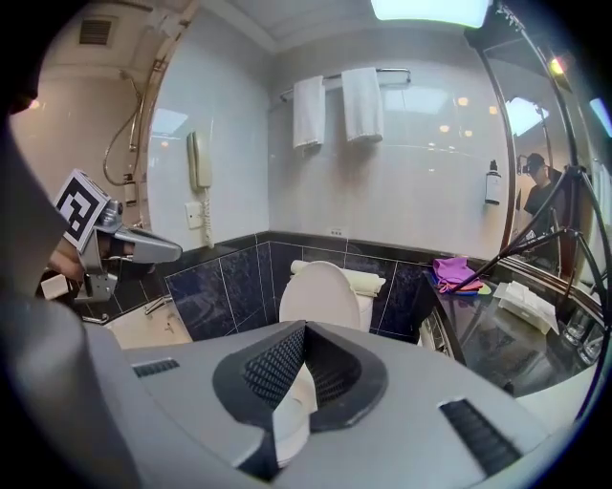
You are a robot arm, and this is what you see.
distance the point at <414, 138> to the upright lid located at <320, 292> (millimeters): 717
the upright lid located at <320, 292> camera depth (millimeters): 539
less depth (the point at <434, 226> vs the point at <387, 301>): point at <434, 226>
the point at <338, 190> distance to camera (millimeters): 603
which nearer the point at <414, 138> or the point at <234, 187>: point at <414, 138>
